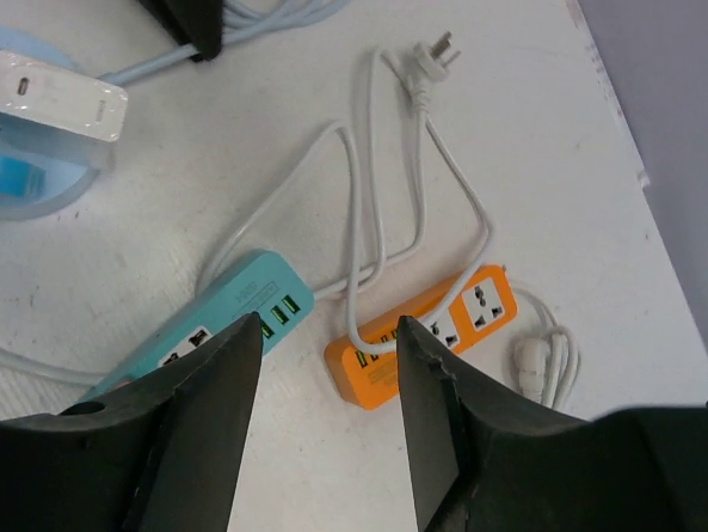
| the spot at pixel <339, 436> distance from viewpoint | 34.5 cm |
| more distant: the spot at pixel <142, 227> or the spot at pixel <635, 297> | the spot at pixel <635, 297> |
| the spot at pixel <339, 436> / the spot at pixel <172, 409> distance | 28.8 cm |
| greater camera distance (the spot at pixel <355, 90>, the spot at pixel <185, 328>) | the spot at pixel <355, 90> |
